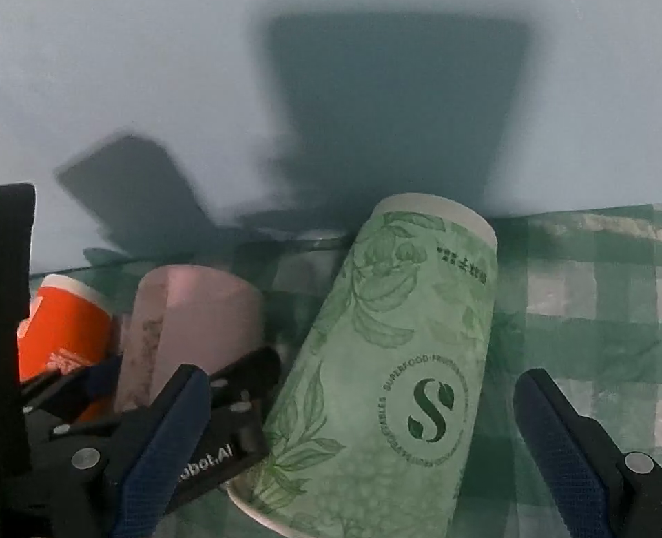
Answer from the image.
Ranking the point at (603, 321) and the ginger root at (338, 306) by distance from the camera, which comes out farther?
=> The camera can't see the ginger root from here.
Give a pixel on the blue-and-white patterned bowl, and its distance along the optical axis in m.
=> I can't see the blue-and-white patterned bowl here.
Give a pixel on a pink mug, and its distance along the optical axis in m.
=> (191, 331), 0.17 metres
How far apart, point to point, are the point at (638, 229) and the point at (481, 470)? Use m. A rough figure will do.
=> 0.14 metres.
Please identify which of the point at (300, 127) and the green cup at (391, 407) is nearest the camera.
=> The green cup at (391, 407).
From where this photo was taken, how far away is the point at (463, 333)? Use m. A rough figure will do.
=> 0.14 metres.
